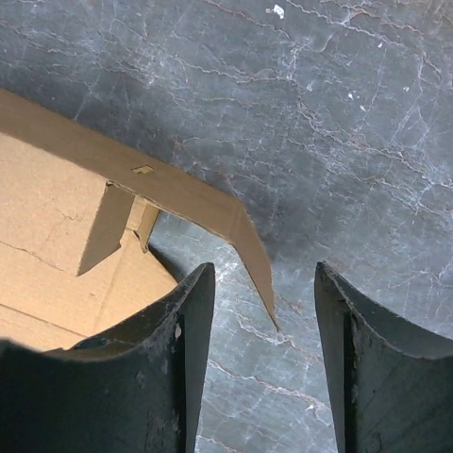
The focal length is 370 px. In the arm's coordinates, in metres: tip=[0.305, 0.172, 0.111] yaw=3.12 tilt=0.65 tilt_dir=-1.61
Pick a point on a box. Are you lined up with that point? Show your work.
Box: at (66, 202)
Going straight down, the gripper lands at: (262, 219)
Error right in the image ≈ -0.081 m
Error up in the image ≈ 0.027 m
Image right, in the arm's axes = (cos(yaw), sin(yaw)) = (cos(3.12), sin(3.12)) = (-1.000, 0.022)
Image up, in the arm's axes = (-sin(yaw), cos(yaw)) = (-0.022, -1.000)
Move = error right · image right + error up · image up = -0.081 · (-1.000, 0.022) + 0.027 · (-0.022, -1.000) = (0.080, -0.029) m
Goal = tip + move = (0.305, 0.172) + (0.080, -0.029) = (0.385, 0.143) m
Distance to move = √(0.080² + (-0.029)²) = 0.085 m
Lined up (within 0.02 m)? 0.085 ≥ 0.02, so no
